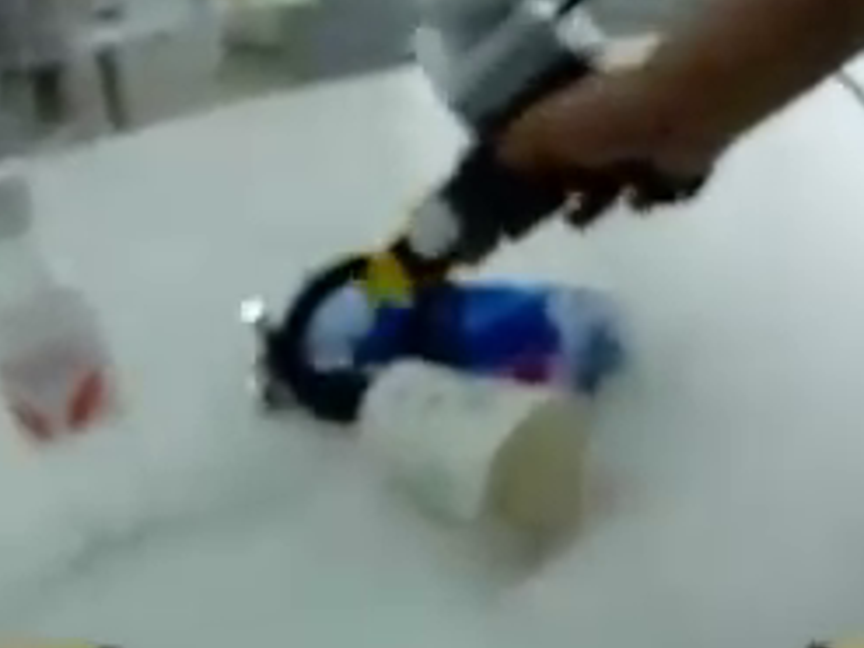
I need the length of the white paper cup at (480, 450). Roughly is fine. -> 0.10 m
